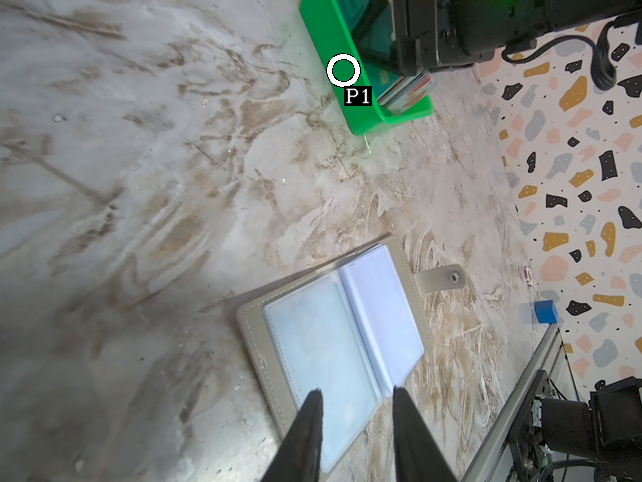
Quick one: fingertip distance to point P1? about 23.6 cm
